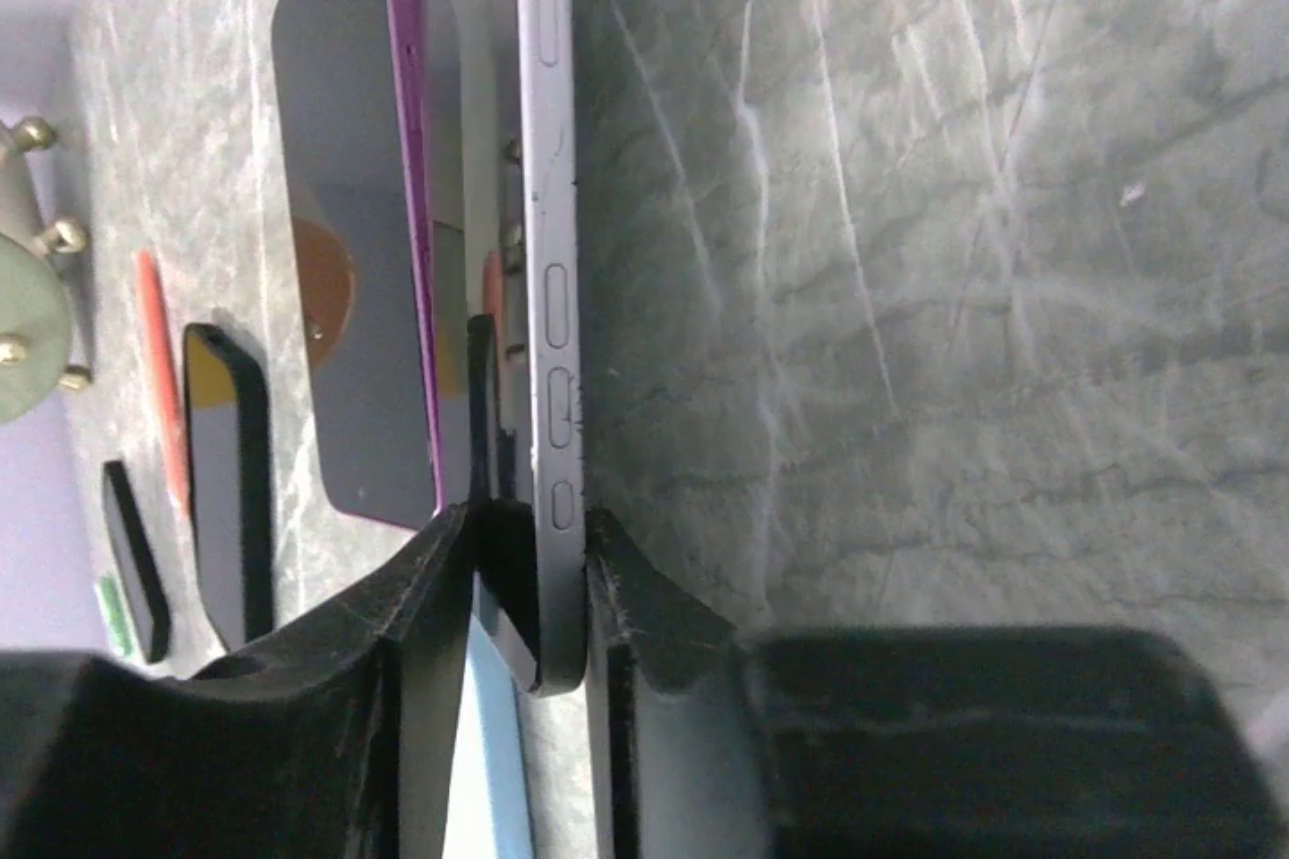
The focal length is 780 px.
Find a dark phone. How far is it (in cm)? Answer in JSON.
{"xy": [120, 510], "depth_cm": 57.5}
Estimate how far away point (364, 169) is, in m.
0.19
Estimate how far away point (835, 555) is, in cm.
11.3
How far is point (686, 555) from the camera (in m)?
0.14
